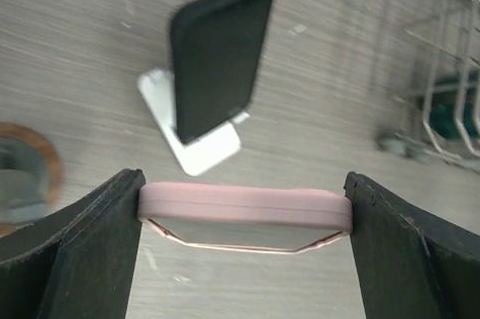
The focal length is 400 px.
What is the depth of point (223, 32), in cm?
24.7
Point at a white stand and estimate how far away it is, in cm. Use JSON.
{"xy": [216, 145], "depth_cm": 40.8}
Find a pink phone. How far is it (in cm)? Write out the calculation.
Location: (255, 220)
Edges: (138, 213), (351, 224)
Apparent span = √((351 - 138)² + (224 - 213)²) = 213 px
True span ≈ 6.9 cm
Distance = focal length · true span / apparent span = 400 · 6.9 / 213 = 13.0 cm
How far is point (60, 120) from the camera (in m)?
0.350
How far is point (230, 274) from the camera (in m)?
0.421
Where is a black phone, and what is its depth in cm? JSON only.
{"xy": [218, 29], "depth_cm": 24.1}
